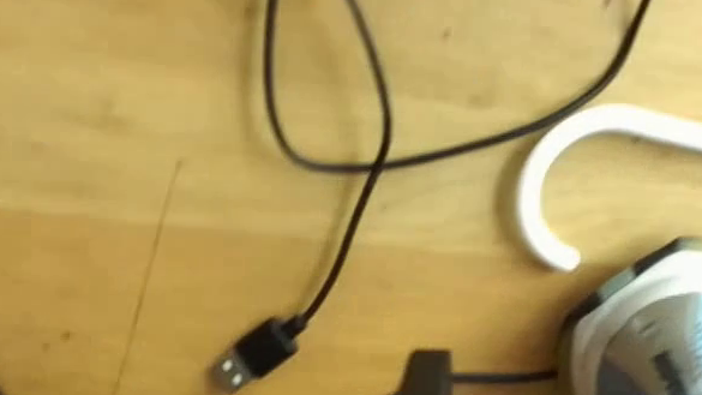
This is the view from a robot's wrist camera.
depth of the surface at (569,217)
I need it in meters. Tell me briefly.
Estimated at 0.302 m.
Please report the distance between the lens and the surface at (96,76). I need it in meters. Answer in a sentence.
It's roughly 0.289 m from the lens.
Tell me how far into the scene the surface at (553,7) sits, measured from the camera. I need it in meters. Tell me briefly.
Approximately 0.279 m.
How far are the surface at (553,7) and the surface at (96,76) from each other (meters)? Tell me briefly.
Best guess: 0.141 m.
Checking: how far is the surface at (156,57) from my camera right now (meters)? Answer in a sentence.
I'd say 0.286 m.
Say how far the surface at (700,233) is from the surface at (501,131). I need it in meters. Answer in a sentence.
I get 0.084 m.
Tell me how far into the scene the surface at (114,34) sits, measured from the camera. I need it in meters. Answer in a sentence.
Its depth is about 0.285 m.
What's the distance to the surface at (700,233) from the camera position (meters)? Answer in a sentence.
Its depth is about 0.303 m.
